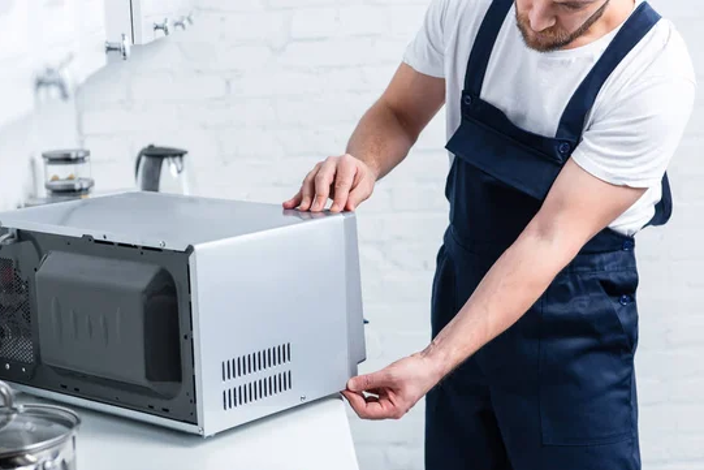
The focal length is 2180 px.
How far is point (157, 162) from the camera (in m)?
4.405
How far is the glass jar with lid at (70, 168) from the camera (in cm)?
416.9
